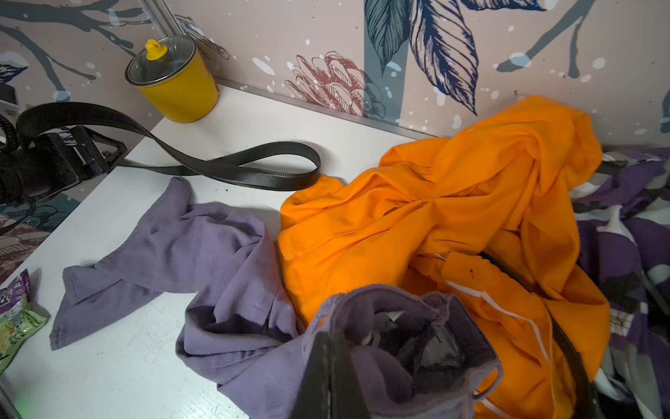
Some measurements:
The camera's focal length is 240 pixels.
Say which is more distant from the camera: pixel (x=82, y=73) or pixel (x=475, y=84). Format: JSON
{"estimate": "pixel (x=82, y=73)"}
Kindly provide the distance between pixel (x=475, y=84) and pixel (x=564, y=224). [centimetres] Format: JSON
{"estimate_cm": 25.1}
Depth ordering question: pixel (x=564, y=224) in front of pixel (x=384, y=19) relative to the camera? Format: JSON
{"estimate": true}
